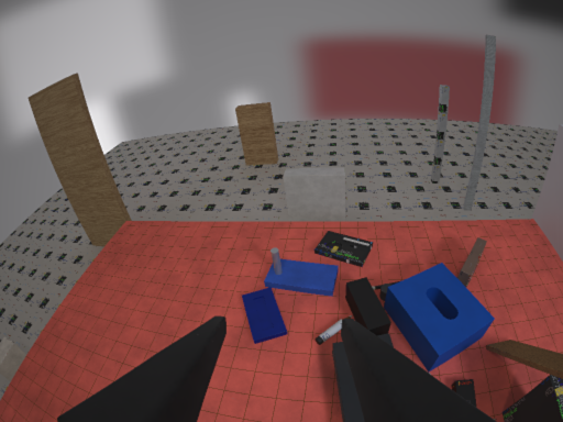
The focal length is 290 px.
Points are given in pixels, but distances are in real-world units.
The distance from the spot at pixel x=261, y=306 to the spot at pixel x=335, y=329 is 0.17 m.
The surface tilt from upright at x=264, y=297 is 84 deg.
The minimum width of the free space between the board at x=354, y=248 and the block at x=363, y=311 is 0.08 m.
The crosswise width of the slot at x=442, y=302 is 0.04 m.
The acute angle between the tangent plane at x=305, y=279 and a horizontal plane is 0 deg.
